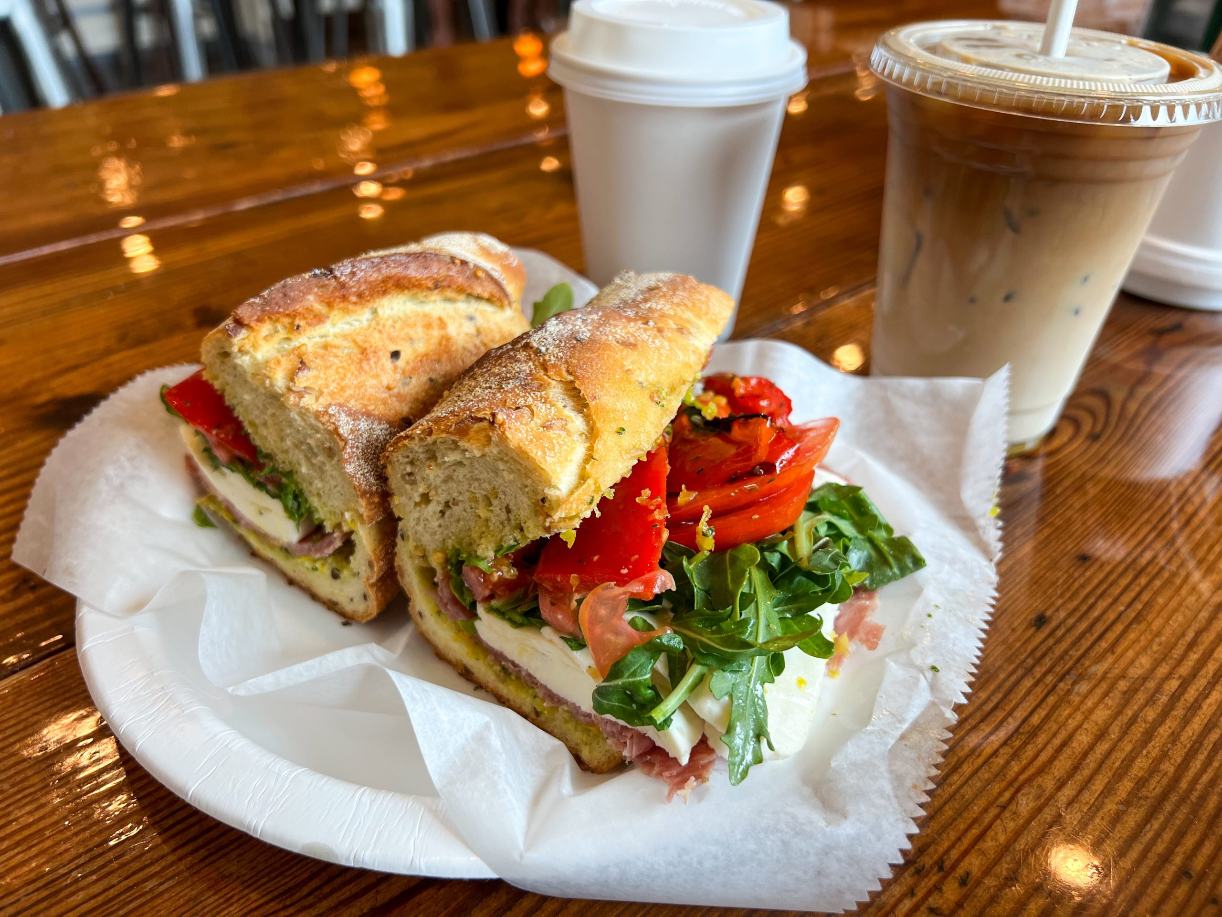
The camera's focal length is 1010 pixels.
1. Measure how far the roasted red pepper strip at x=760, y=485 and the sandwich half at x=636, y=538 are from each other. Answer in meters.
0.034 metres.
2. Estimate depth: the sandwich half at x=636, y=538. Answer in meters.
0.215 metres.
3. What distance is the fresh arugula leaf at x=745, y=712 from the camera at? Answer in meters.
0.202 metres.
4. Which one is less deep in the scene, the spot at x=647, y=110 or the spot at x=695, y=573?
The spot at x=695, y=573.
